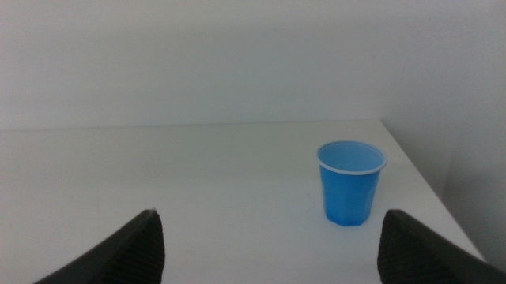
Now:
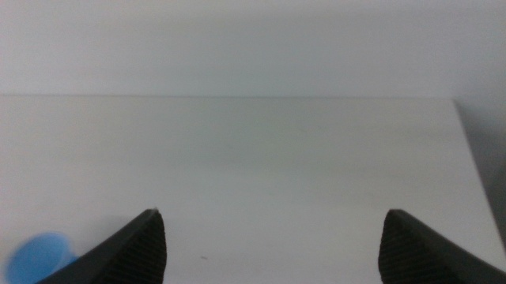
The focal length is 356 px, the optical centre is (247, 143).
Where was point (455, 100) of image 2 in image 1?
[382, 120]
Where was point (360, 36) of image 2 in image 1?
[281, 53]
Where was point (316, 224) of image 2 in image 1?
[244, 223]
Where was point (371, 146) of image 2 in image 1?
[303, 156]
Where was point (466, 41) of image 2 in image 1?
[379, 56]
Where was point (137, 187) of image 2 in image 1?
[23, 205]
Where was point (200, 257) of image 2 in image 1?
hidden
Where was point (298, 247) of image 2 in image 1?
[221, 247]
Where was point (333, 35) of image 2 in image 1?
[255, 51]
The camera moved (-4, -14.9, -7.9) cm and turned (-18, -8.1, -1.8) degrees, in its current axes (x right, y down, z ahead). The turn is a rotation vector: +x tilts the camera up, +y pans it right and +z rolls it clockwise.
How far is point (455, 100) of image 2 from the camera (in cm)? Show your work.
In image 1: (382, 120)
Lens distortion: small
With the camera's turn undone = (382, 120) rotated by (18, 8.1, 1.8) degrees = (459, 1)
Shift in y = 1 − 100 = -99 px
Pixels from centre = 1 − 143 = -142 px
Depth = (focal length × move down − pixels from centre × move ahead) / shift = (356 × (-14.9) − (-142) × (-7.9)) / (-99) = (-5304.4 − 1121.8) / (-99) = -6426.2 / (-99) = 64.9 cm
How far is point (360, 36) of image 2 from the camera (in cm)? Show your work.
In image 1: (281, 53)
Lens distortion: small
With the camera's turn undone = (281, 53) rotated by (18, 8.1, 1.8) degrees = (348, -84)
Shift in y = -84 − 36 = -120 px
Pixels from centre = -84 − 143 = -227 px
Depth = (focal length × move down − pixels from centre × move ahead) / shift = (356 × (-14.9) − (-227) × (-7.9)) / (-120) = (-5304.4 − 1793.3) / (-120) = -7097.7 / (-120) = 59.1 cm
